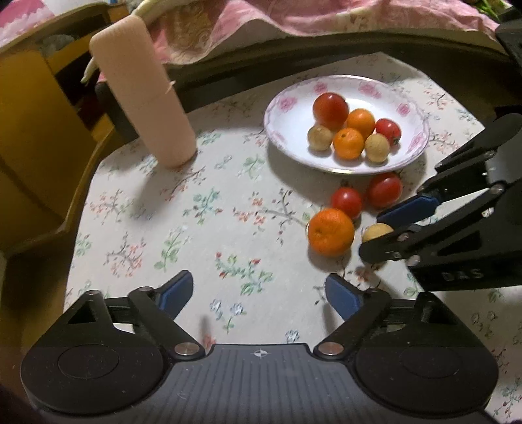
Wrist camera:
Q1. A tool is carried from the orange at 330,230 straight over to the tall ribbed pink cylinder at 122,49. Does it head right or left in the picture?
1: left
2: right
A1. 1

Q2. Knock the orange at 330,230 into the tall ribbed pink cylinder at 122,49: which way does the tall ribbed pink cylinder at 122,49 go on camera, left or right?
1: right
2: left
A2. 2

